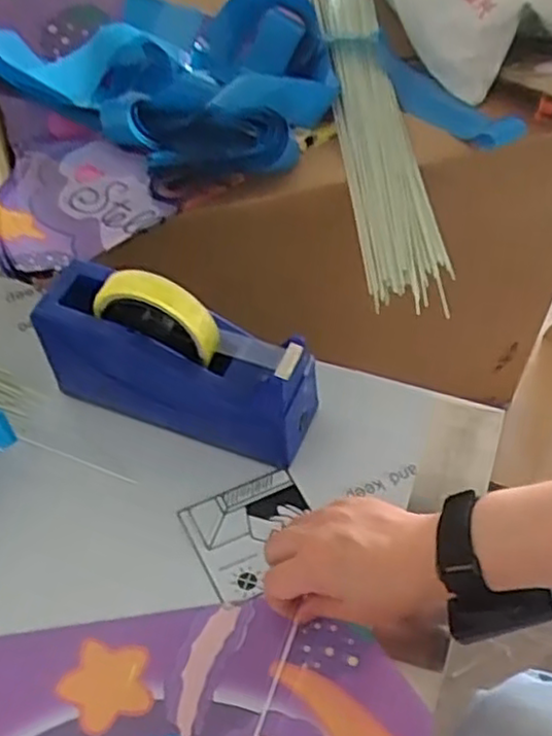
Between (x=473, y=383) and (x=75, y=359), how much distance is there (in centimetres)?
65.6

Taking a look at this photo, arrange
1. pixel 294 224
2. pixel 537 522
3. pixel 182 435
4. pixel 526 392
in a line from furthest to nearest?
pixel 526 392 → pixel 294 224 → pixel 182 435 → pixel 537 522

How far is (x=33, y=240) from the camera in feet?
2.089

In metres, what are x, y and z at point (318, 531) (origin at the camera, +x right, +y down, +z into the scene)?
(0.027, 0.106, 0.458)

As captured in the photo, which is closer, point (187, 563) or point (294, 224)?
point (187, 563)

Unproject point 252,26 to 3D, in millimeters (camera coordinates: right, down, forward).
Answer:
(-20, -354, 836)

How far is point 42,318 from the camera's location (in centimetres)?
54.5

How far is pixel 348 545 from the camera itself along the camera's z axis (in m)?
0.440

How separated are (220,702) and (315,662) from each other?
0.069 metres

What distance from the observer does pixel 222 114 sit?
691mm

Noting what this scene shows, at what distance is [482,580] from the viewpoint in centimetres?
40.7

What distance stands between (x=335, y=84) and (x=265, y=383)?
370 millimetres

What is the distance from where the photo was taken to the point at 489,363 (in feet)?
3.385

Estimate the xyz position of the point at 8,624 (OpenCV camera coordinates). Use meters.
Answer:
(-0.187, 0.180, 0.506)

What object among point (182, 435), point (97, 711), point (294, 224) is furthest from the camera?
point (294, 224)

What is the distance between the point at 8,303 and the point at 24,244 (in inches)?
3.26

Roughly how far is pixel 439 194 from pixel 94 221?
35.7 centimetres

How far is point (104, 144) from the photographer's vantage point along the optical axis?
746 mm

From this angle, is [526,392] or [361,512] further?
[526,392]

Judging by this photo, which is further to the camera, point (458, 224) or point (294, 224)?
point (458, 224)

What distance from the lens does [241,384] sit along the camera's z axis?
0.525 meters

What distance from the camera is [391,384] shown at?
60.8cm

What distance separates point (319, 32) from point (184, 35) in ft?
0.509
